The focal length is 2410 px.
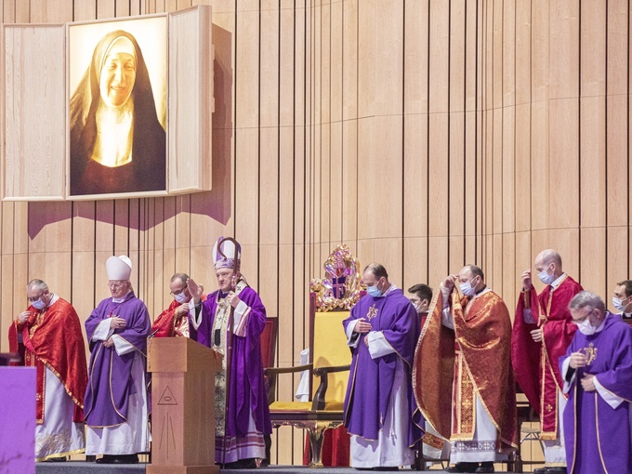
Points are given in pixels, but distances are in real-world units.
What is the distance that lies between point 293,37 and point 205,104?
3.63ft

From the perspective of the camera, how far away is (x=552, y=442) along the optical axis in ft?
54.8

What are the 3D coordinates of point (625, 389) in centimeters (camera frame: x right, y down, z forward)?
(189, 94, 1479)

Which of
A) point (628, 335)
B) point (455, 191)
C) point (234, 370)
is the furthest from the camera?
point (455, 191)

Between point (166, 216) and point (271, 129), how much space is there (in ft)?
4.82

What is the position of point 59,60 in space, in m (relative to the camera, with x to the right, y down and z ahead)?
(-2.61, -1.79, 24.55)

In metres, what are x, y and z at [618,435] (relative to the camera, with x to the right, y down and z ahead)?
(1.85, 1.22, 14.82)

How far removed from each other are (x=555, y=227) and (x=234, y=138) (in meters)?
4.83

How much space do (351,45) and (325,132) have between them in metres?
0.93

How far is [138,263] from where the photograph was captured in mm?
24255

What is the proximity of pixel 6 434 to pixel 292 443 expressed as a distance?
12.1 m

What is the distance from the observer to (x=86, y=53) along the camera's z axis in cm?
2442

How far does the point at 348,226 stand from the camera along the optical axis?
2255cm

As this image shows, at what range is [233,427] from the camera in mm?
17950

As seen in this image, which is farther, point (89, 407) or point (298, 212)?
point (298, 212)

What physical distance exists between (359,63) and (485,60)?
5.00 feet

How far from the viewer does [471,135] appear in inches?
852

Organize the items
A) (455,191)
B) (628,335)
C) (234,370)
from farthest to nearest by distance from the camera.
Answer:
(455,191) → (234,370) → (628,335)

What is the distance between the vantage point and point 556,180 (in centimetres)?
2000

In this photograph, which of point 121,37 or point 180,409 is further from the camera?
point 121,37

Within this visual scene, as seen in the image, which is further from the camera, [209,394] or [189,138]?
[189,138]

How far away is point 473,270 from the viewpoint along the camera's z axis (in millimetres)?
17476

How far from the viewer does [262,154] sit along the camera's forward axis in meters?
23.6
